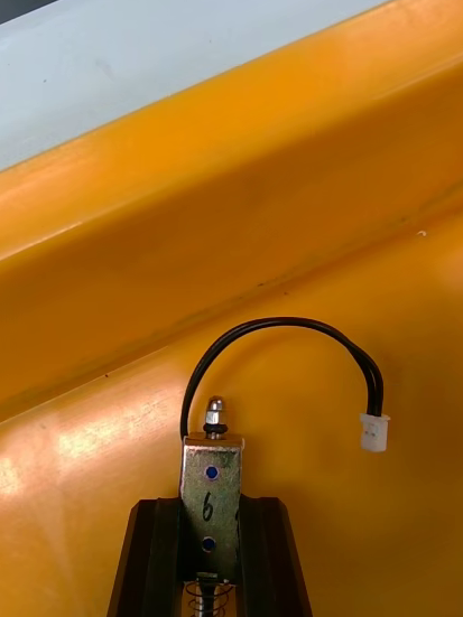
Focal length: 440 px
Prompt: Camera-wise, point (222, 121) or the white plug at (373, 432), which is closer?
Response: point (222, 121)

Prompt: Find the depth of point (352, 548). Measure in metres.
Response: 0.111 m

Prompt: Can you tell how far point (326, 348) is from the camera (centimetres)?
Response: 12.4 cm

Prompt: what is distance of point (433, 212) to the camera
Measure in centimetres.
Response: 12.3 cm

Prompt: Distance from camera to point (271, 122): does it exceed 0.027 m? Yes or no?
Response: yes

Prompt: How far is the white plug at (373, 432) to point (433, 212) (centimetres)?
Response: 6.2 cm

